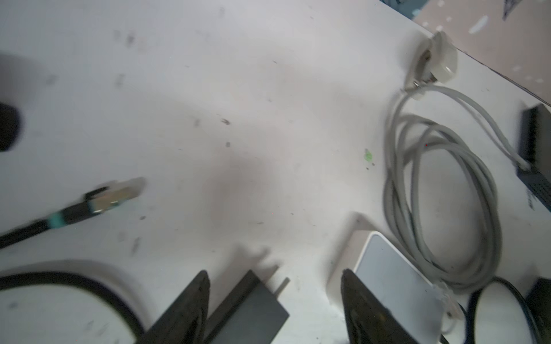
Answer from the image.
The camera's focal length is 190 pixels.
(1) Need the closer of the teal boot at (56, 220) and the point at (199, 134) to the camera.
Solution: Closer: the teal boot at (56, 220)
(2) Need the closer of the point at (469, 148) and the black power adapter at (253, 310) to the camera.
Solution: Closer: the black power adapter at (253, 310)
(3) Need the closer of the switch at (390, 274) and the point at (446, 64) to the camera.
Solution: Closer: the switch at (390, 274)
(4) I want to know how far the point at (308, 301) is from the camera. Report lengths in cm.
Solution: The point at (308, 301) sits about 16.2 cm away.
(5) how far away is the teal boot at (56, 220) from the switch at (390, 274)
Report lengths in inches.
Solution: roughly 9.6 in
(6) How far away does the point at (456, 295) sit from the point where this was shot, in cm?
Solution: The point at (456, 295) sits about 21.7 cm away.
